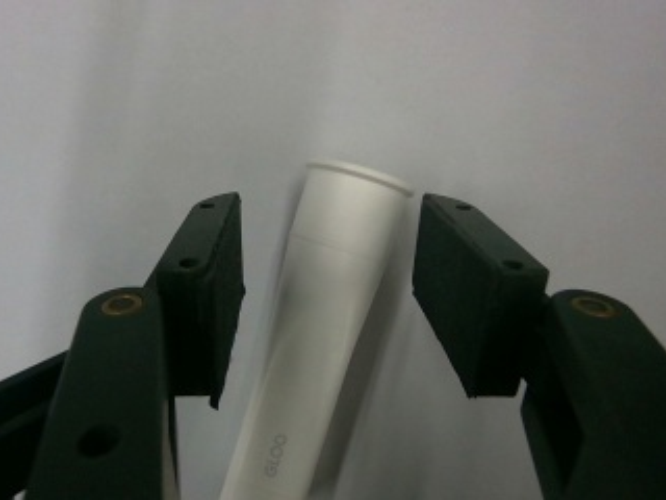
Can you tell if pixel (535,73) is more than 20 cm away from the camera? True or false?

False.

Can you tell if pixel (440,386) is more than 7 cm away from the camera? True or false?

True.

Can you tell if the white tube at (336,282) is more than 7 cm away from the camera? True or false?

True.

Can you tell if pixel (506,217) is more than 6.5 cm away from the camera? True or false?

True.

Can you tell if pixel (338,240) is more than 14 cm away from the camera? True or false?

False.

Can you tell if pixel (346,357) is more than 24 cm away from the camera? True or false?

False.

